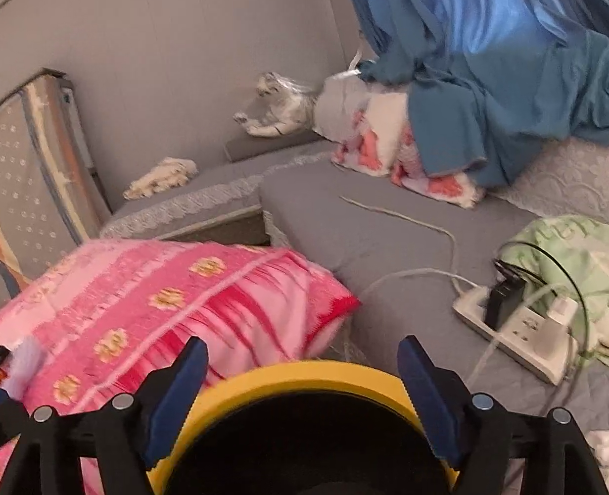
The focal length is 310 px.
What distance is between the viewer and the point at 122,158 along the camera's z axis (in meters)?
2.05

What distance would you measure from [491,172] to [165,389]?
857 mm

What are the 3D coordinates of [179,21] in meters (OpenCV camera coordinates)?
(-0.971, -1.790, 1.746)

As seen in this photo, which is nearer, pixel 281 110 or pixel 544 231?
pixel 544 231

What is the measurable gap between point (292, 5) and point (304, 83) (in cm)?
75.5

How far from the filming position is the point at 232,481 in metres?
0.25

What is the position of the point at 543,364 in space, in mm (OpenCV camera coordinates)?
(286, 136, 258)

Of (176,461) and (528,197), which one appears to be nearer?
(176,461)

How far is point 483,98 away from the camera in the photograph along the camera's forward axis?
0.67 meters

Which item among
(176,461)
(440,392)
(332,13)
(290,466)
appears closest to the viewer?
(440,392)

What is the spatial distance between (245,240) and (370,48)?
1.49 meters

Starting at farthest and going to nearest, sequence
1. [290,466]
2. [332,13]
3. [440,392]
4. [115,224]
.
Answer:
[332,13] > [115,224] > [290,466] > [440,392]

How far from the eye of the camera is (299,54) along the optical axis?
2.13m

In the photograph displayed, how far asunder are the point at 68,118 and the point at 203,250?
2.13 meters

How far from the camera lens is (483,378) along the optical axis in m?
0.30

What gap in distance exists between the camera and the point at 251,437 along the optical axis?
259 millimetres

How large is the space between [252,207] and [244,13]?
5.635ft

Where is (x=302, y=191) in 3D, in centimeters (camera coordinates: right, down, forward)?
(-0.7, -20.4, 109.6)

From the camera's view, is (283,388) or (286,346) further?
(286,346)

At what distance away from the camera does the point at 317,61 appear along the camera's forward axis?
86.37 inches

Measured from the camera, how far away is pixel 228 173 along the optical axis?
1.74 metres

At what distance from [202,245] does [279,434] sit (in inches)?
12.73

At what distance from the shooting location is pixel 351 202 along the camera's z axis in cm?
90.0
